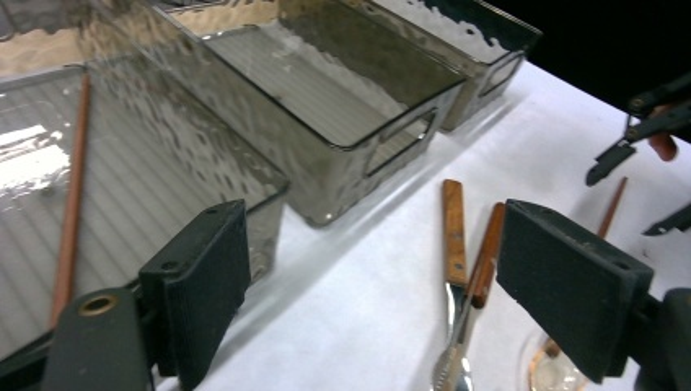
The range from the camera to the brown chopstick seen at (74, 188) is 21.9 cm.
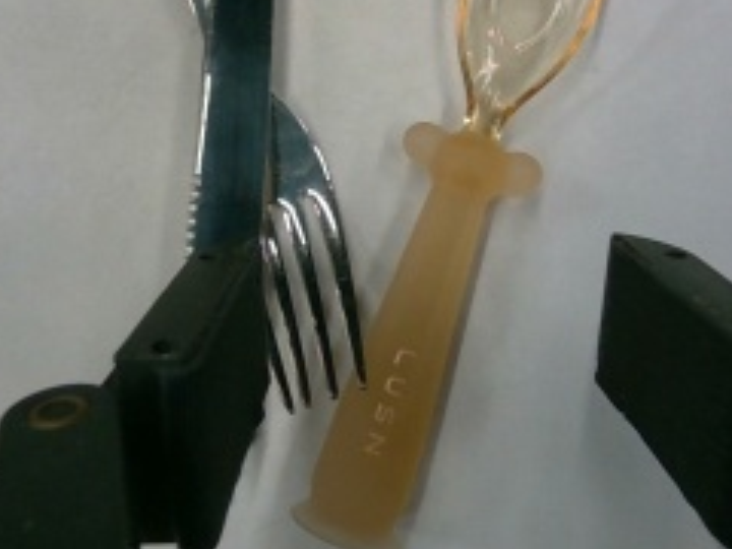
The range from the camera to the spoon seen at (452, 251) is 12.5 cm.
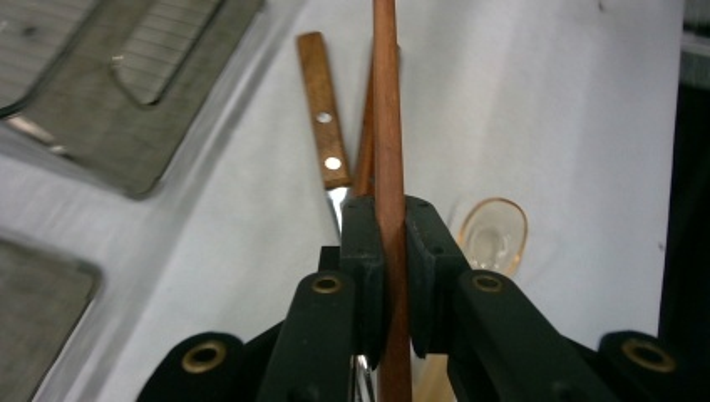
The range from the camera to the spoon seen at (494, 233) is 16.9 cm.
